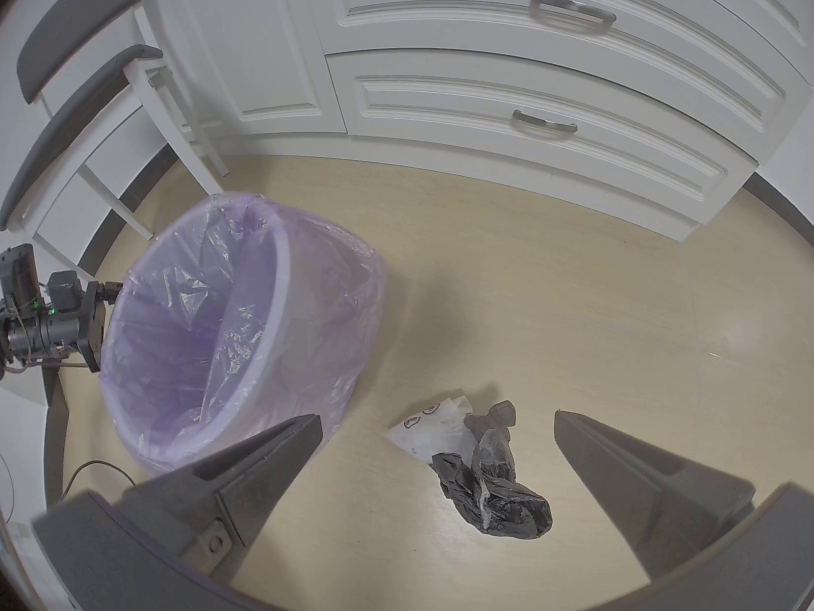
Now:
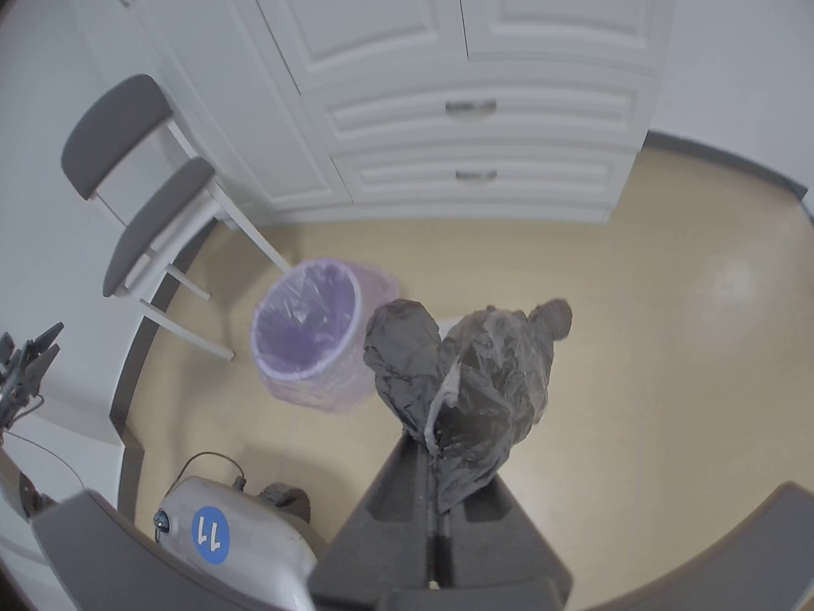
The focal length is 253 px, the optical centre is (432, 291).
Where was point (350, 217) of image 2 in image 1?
[340, 157]
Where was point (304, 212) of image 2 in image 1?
[280, 141]
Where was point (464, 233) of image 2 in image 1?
[499, 209]
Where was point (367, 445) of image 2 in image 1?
[300, 511]
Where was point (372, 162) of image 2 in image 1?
[386, 71]
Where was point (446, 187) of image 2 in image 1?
[490, 134]
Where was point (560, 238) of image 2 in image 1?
[628, 249]
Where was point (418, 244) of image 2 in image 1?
[428, 209]
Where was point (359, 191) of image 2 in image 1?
[357, 117]
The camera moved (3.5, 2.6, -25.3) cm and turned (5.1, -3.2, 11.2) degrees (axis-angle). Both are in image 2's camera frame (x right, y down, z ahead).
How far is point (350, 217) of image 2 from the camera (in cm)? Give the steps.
Same point in image 1: (340, 157)
Lens distortion: too large to triangulate
Depth ≈ 86.8 cm
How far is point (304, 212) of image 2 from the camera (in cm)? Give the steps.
Same point in image 1: (280, 141)
Lens distortion: too large to triangulate
Depth ≈ 87.8 cm
